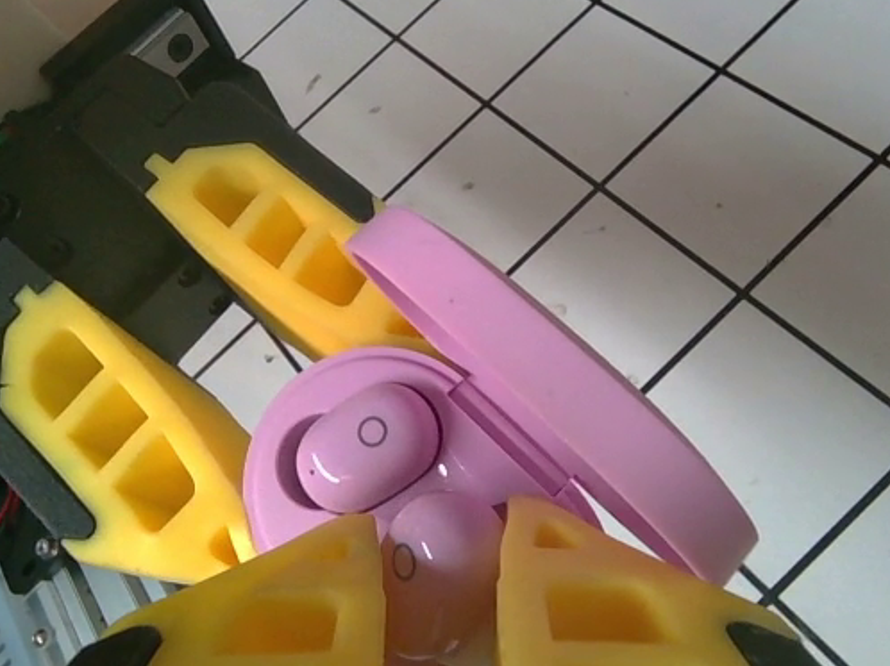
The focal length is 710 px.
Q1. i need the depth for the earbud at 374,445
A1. 9.7 cm

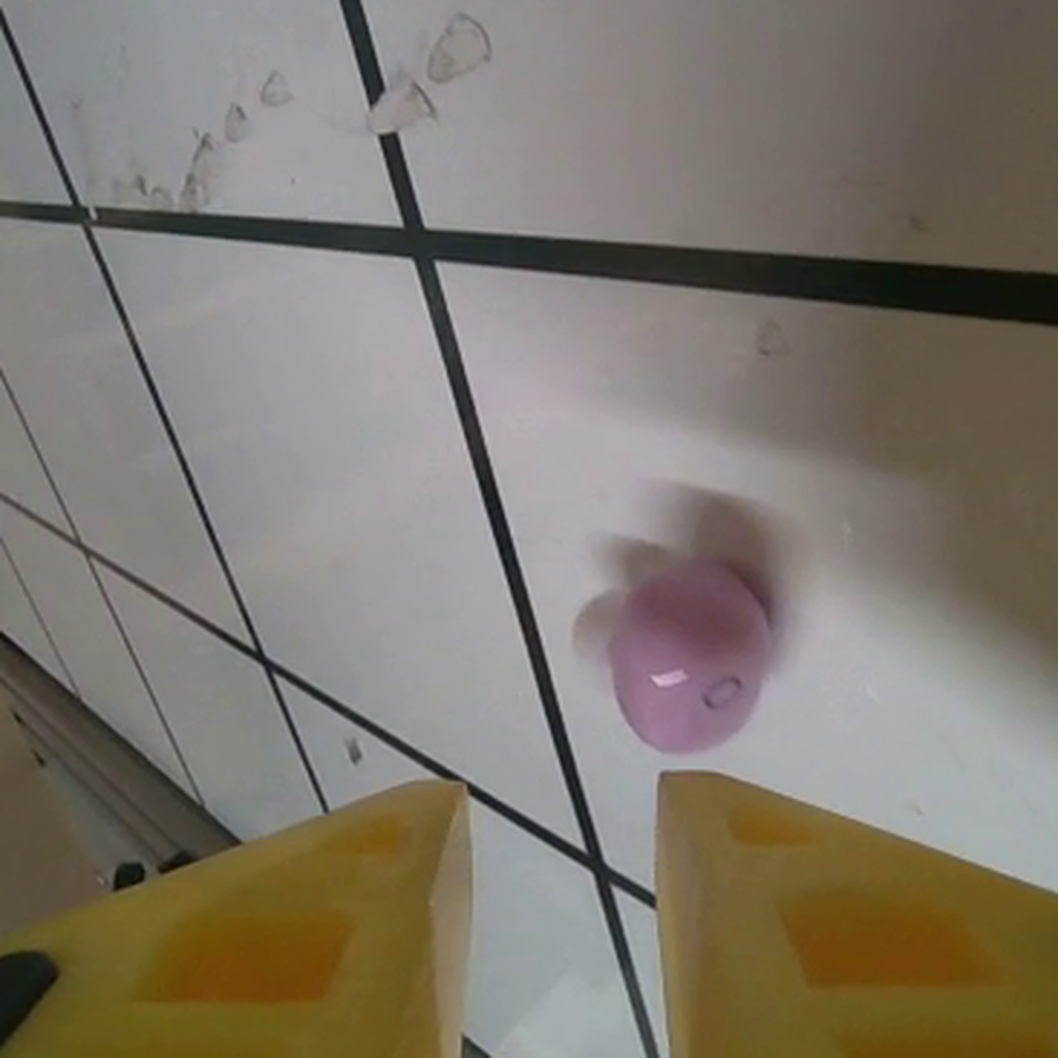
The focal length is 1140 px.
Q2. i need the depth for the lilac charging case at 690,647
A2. 11.0 cm

